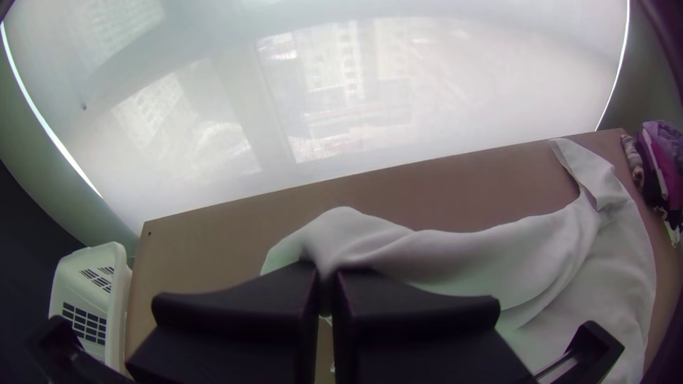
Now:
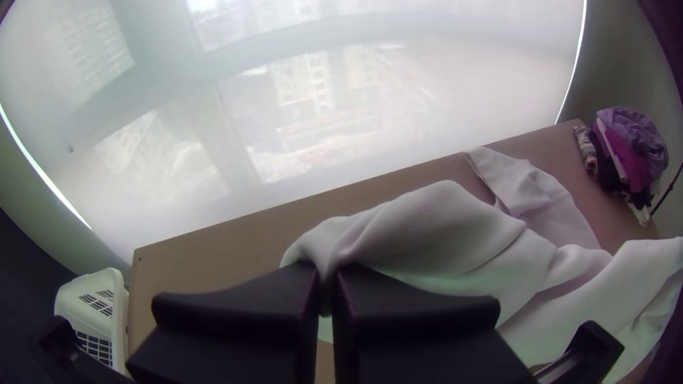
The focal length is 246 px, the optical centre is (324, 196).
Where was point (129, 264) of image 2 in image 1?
[138, 236]
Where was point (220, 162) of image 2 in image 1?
[254, 132]
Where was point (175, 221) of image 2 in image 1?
[196, 195]
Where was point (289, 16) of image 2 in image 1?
out of view
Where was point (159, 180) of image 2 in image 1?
[182, 148]
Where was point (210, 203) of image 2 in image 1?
[237, 178]
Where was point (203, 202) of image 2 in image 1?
[230, 176]
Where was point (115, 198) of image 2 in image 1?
[131, 165]
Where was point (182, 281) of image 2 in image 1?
[197, 266]
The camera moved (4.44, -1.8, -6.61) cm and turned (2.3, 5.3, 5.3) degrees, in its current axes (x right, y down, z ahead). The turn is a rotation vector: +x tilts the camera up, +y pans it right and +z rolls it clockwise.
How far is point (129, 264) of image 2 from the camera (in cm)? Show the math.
Same point in image 1: (138, 236)
Lens distortion: too large to triangulate
Estimated depth ≈ 70.0 cm
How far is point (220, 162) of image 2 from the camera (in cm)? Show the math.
Same point in image 1: (254, 132)
Lens distortion: too large to triangulate
Estimated depth ≈ 55.3 cm
